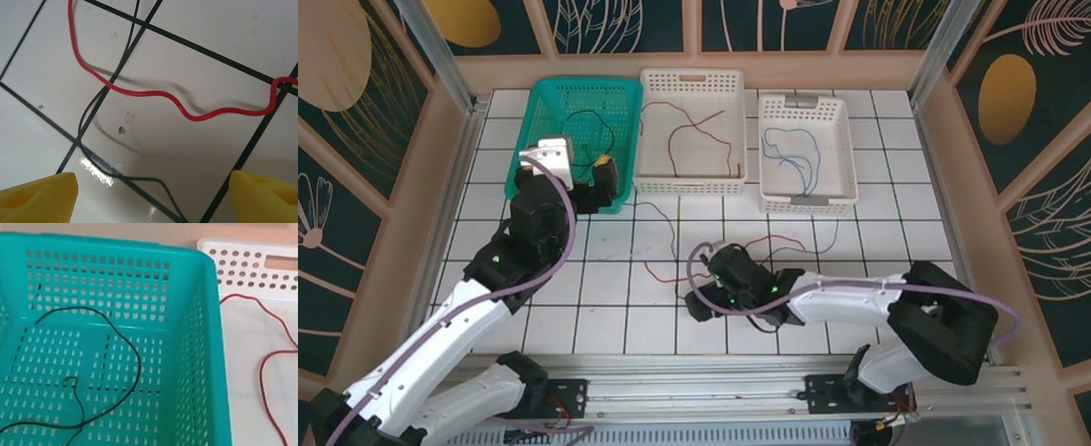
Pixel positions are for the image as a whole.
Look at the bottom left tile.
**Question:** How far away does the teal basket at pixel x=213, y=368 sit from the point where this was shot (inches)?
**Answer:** 15 inches

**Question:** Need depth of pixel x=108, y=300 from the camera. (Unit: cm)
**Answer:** 53 centimetres

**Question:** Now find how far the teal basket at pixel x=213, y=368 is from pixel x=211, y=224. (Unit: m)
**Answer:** 0.27 metres

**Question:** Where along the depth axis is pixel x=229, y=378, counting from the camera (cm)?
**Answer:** 50 centimetres

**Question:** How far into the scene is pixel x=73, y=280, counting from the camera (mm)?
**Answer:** 522 millimetres

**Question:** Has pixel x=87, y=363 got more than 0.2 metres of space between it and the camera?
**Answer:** yes

